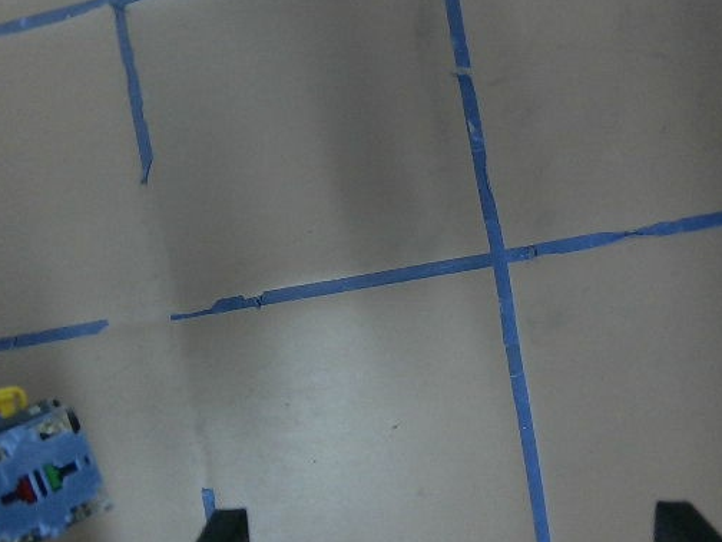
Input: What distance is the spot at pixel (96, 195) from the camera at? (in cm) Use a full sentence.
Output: The spot at pixel (96, 195) is at a depth of 51.9 centimetres.
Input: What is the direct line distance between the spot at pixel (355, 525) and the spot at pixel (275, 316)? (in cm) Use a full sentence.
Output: Measured point to point, the spot at pixel (355, 525) and the spot at pixel (275, 316) are 16.7 centimetres apart.
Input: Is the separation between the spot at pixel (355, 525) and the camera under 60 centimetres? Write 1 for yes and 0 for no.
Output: 1
